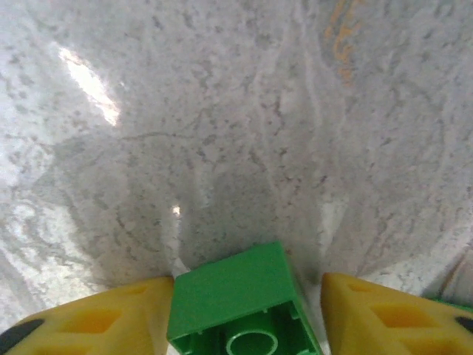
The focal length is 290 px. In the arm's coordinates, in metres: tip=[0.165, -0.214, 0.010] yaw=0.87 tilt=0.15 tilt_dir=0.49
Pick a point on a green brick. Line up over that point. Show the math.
Green brick: pixel (236, 303)
Spot straight below the gripper: (244, 287)
Offset right in the picture ≈ -0.004 m
Offset up in the picture ≈ 0.015 m (measured parallel to the ground, though from here the point appears below the landing spot)
Picture right, in the arm's axes = (cos(yaw), sin(yaw)) = (cos(0.87), sin(0.87)) = (0.645, 0.764)
Picture up, in the arm's axes = (-sin(yaw), cos(yaw)) = (-0.764, 0.645)
Move = offset right * picture right + offset up * picture up = -0.004 * (0.645, 0.764) + 0.015 * (-0.764, 0.645) = (-0.014, 0.007) m
Target = tip + move = (0.165, -0.214) + (-0.014, 0.007) = (0.151, -0.207) m
Distance to move = sqrt((-0.014)^2 + 0.007^2) = 0.016 m
Lined up to begin with (within 0.02 m)? 0.016 < 0.02, so yes
